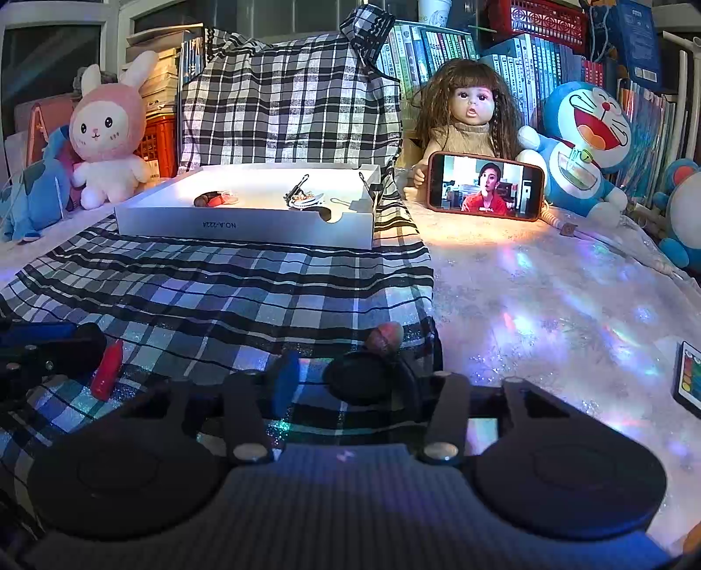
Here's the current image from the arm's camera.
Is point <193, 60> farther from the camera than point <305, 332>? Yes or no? yes
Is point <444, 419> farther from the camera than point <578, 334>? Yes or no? no
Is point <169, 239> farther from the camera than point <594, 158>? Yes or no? no
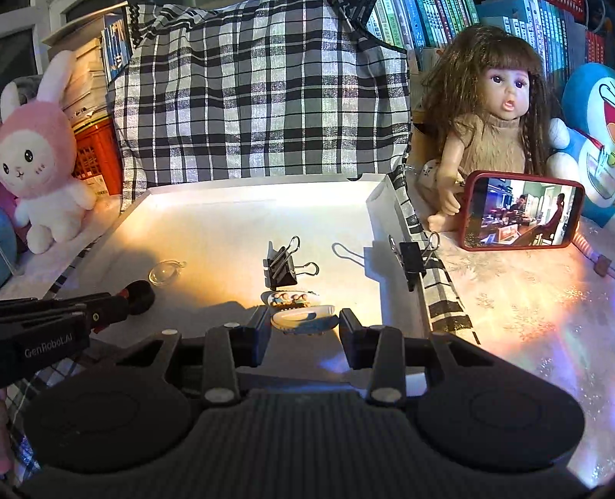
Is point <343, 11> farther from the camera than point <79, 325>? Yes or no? yes
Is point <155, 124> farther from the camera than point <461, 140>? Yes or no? yes
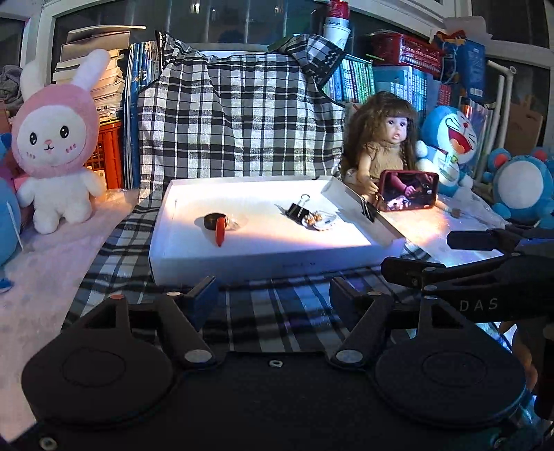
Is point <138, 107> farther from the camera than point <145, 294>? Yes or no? yes
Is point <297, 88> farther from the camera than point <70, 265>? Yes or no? yes
